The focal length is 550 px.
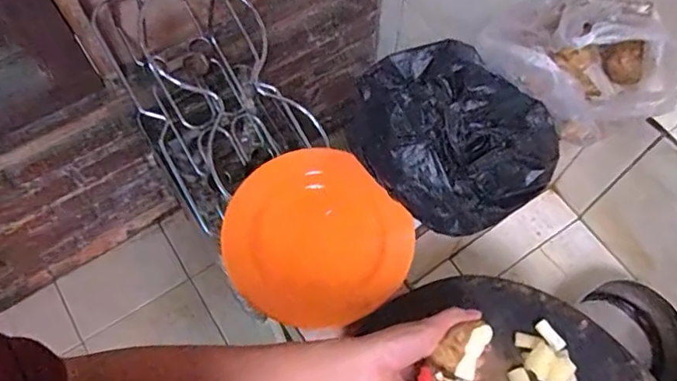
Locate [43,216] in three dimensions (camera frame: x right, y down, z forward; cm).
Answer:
(-63.3, 5.6, 117.9)

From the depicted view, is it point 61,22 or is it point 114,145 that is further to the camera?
point 114,145

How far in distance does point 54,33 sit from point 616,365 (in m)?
0.952

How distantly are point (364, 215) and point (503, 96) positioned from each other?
0.710 feet

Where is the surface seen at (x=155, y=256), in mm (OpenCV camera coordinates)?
(-476, 171, 1429)

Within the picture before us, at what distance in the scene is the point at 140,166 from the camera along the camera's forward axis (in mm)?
1232

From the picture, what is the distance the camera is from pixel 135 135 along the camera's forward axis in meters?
1.145

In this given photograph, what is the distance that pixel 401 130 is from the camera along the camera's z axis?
0.599m

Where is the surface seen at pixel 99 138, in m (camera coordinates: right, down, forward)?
(-0.481, -0.106, 1.101)

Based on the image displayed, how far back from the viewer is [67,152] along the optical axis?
108.3cm

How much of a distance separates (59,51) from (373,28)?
716 mm

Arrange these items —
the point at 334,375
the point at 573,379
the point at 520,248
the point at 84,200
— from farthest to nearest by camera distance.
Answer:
1. the point at 84,200
2. the point at 520,248
3. the point at 573,379
4. the point at 334,375

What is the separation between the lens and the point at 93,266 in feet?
4.637

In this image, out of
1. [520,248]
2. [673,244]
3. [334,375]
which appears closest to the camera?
[334,375]

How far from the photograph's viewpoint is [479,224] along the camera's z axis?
2.074ft

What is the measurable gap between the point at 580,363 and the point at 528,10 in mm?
463

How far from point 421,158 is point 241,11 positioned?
67.3 cm

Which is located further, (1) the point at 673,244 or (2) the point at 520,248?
(2) the point at 520,248

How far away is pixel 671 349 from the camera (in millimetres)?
798

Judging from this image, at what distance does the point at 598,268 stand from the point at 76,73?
969 millimetres

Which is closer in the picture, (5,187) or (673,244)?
(673,244)

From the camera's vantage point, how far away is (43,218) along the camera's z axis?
1184mm

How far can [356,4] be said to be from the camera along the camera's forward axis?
128.0 cm
